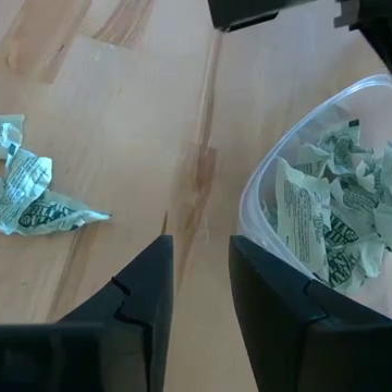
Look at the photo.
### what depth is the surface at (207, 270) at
7.4 inches.

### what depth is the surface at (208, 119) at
9.1 inches.

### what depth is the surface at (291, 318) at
2.7 inches.

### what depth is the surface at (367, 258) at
6.7 inches.

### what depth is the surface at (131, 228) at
7.4 inches.

